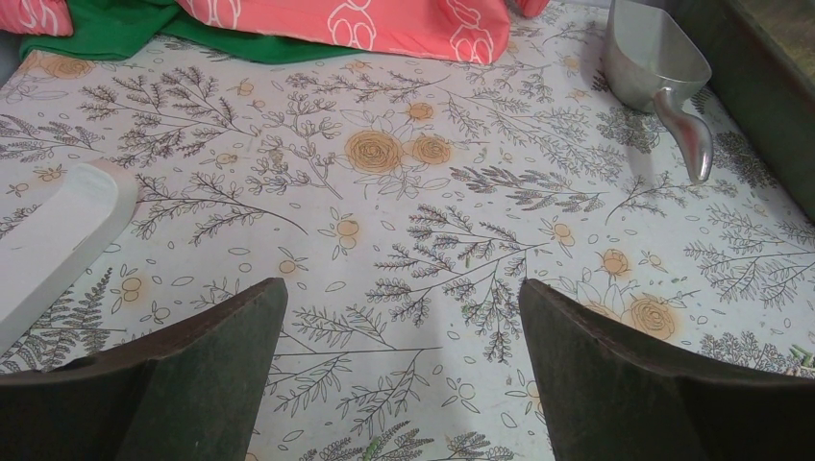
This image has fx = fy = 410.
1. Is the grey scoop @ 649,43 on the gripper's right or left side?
Right.
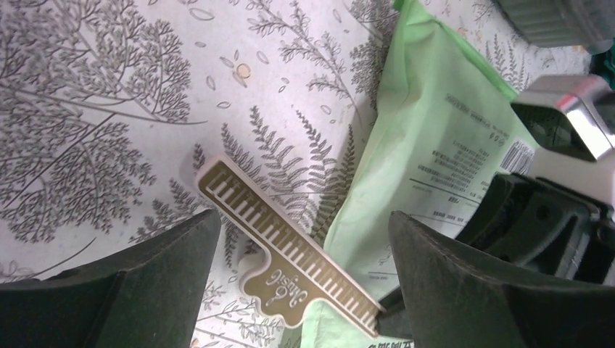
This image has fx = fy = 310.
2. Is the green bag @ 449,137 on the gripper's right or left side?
Right.
